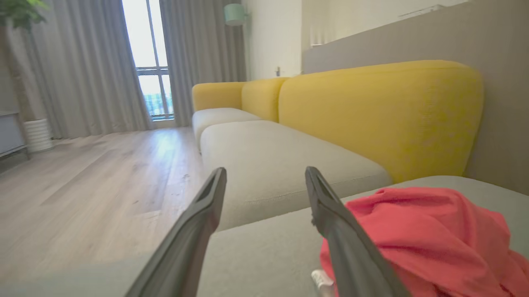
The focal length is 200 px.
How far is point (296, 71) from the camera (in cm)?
184.4
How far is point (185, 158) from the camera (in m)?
1.820
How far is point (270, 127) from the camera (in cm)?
122.3
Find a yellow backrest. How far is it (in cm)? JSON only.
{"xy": [395, 110], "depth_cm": 66.7}
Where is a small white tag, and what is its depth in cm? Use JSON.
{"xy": [322, 279], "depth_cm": 23.7}
